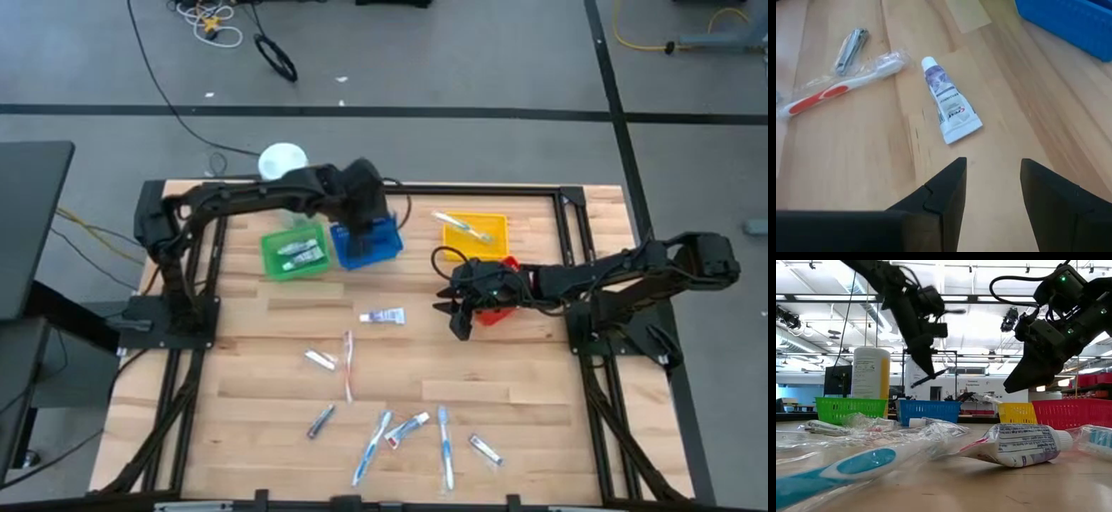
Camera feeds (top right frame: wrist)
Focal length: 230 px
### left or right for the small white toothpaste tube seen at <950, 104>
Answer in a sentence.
The small white toothpaste tube seen at <950, 104> lies to the gripper's left.

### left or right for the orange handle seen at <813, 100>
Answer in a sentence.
The orange handle seen at <813, 100> lies to the gripper's left.

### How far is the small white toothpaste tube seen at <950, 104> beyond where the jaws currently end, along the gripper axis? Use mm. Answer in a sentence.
Ignoring sideways offset, the small white toothpaste tube seen at <950, 104> is ahead of the fingertips along the approach axis by 110 mm.

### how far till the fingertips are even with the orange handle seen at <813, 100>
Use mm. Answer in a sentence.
The forward offset of the orange handle seen at <813, 100> from the gripper's fingertips along the approach axis is 160 mm.

